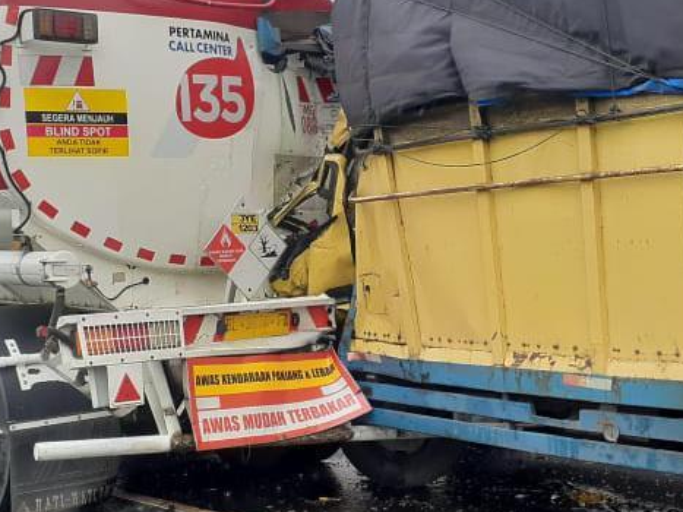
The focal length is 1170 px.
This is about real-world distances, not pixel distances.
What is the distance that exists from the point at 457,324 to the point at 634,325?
1.01 m

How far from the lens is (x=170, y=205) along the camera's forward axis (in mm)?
6406

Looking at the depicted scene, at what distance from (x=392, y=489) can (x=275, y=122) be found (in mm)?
2243

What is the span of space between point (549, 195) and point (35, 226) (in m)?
2.70

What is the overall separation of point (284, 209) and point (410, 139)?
1238 millimetres

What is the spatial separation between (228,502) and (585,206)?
119 inches

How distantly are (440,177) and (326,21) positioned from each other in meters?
1.92

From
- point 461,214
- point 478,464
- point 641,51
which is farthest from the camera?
point 478,464

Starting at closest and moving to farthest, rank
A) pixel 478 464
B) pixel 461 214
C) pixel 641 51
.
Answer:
pixel 641 51 < pixel 461 214 < pixel 478 464

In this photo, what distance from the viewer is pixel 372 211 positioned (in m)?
5.95

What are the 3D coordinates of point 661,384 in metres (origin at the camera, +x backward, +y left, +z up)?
(-4.67, -1.27, -0.50)

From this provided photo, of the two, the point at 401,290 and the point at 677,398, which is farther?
the point at 401,290

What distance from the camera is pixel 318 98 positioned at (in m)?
6.96

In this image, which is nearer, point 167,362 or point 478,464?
point 167,362

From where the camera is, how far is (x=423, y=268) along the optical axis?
18.7 ft

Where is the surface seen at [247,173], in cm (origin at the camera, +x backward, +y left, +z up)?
(-669, 54, 47)

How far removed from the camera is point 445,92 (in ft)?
17.6

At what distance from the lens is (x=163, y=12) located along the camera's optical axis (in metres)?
6.36

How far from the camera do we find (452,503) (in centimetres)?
658

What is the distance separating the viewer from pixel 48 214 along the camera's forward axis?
19.8 ft

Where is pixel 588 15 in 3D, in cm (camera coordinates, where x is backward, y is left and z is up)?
(-481, -102, 100)

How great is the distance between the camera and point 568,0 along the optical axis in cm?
488
